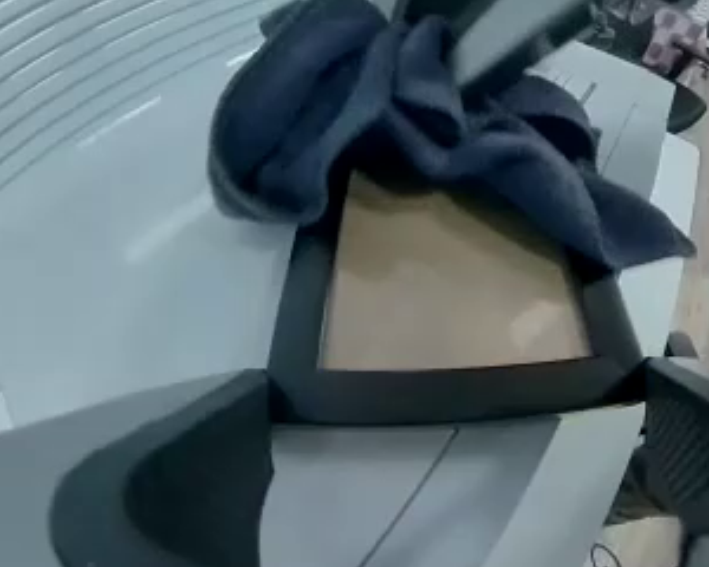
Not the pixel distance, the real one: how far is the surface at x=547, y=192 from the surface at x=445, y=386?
roughly 7.4 cm

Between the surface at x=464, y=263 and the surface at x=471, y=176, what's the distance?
They're about 3.2 cm apart.

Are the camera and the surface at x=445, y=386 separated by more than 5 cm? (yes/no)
yes

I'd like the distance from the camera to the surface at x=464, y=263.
It's 11.8 cm away.

